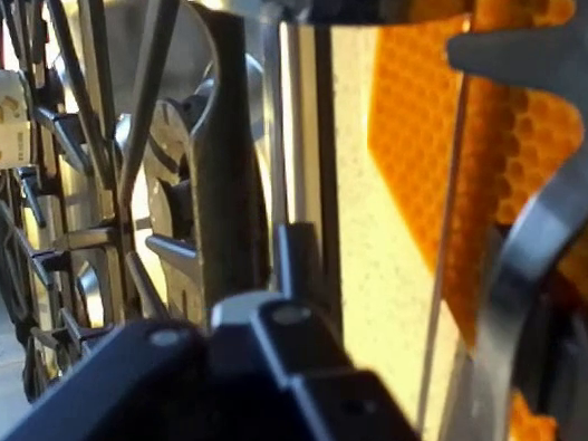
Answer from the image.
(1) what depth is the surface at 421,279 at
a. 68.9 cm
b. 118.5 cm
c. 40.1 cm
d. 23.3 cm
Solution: d
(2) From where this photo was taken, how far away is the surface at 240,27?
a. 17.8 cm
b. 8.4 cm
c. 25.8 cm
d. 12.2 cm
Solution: c
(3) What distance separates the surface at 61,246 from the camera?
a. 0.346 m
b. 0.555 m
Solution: b
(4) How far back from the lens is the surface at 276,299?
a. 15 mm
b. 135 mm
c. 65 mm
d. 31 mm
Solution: b
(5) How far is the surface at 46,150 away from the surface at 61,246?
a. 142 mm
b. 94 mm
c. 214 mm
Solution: b
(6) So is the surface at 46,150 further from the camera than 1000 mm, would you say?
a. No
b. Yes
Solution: a
